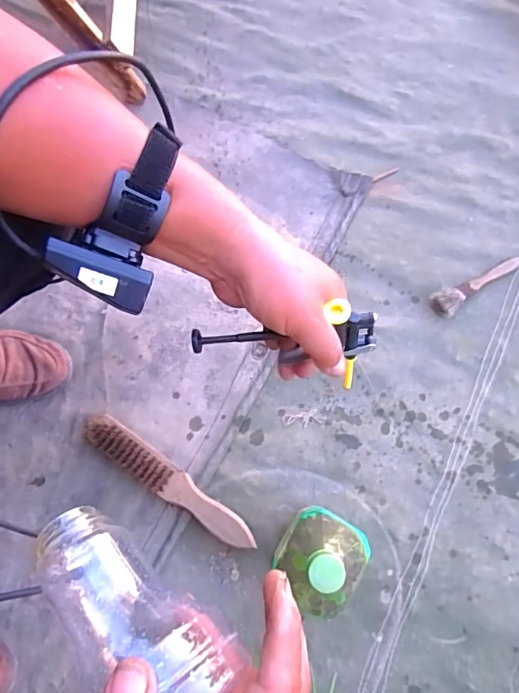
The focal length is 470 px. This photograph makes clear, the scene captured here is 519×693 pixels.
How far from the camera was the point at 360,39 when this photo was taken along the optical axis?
85.3 centimetres

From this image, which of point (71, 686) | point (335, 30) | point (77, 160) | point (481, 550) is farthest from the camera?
point (335, 30)

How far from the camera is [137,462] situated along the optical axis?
1.893 ft

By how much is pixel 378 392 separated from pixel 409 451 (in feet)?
0.29

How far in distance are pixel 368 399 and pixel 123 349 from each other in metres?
0.35

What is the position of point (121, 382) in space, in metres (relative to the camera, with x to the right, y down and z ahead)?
(-0.192, 0.054, 0.641)

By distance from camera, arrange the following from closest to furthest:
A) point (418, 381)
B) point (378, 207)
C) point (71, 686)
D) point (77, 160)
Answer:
point (77, 160)
point (71, 686)
point (418, 381)
point (378, 207)

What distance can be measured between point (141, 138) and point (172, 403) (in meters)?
0.40

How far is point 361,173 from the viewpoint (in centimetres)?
74.2

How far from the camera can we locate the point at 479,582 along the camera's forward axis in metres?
0.54

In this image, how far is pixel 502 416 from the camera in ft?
2.01

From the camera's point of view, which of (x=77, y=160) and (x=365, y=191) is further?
(x=365, y=191)

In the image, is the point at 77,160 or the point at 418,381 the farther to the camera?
the point at 418,381

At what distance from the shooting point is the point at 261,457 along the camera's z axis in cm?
60.2

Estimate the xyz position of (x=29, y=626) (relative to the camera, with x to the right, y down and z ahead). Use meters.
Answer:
(-0.271, 0.332, 0.525)

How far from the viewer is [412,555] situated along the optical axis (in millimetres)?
555

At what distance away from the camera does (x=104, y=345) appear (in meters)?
0.66

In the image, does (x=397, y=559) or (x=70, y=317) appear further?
(x=70, y=317)

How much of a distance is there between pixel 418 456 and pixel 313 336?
1.137 feet

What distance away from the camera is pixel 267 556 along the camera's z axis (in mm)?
548

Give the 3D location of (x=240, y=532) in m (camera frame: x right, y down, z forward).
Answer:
(-0.023, 0.228, 0.551)

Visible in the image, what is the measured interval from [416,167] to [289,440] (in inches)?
18.66

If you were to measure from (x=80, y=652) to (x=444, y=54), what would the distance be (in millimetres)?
1032
